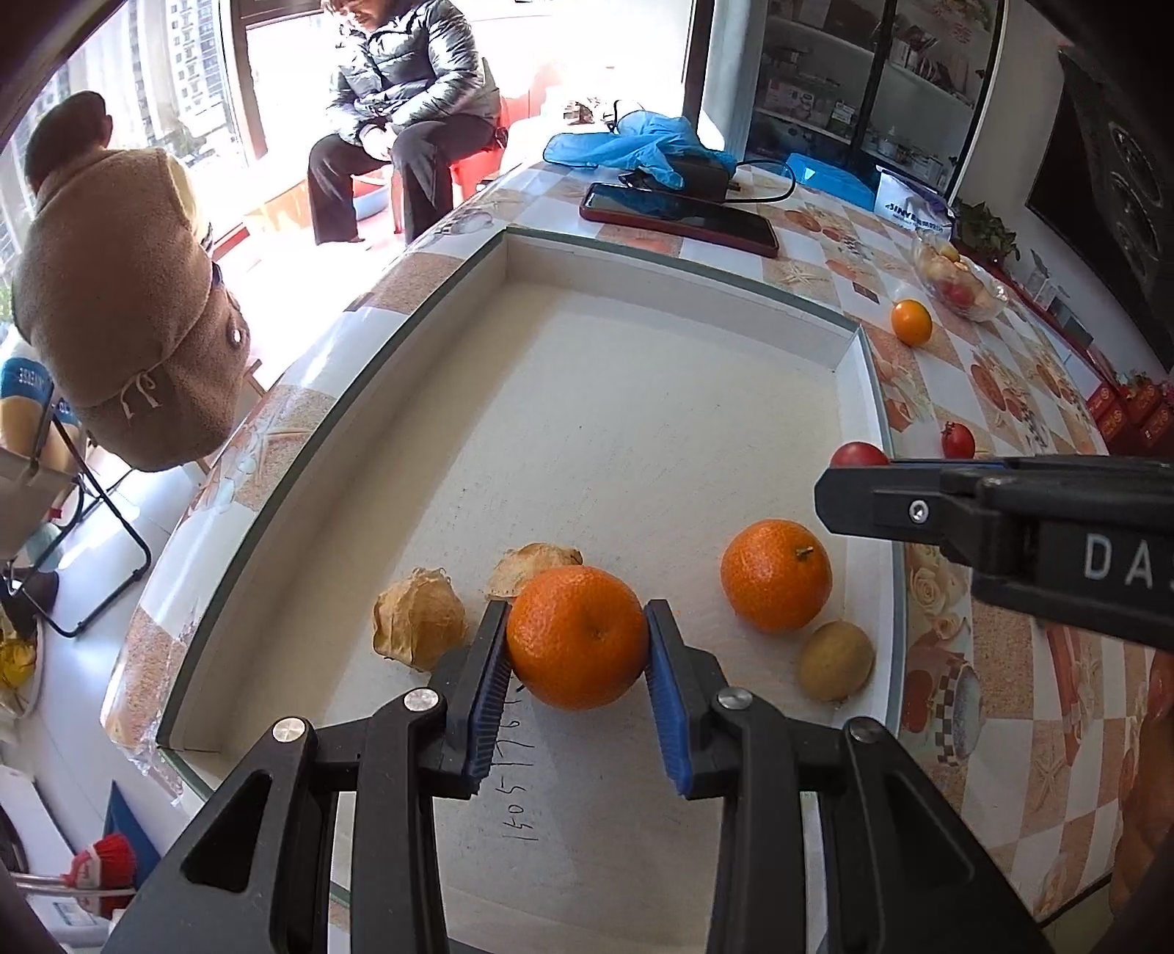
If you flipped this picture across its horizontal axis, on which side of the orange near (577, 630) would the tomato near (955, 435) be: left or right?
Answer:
Right
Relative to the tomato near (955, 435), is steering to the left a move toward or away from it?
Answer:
Away from
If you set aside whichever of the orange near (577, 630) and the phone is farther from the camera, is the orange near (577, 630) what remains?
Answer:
Yes
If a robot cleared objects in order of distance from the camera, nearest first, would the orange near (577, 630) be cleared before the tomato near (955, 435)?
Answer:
Yes
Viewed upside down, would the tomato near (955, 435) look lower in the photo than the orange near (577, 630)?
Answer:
Yes
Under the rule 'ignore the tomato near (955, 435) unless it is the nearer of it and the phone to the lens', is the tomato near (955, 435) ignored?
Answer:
No
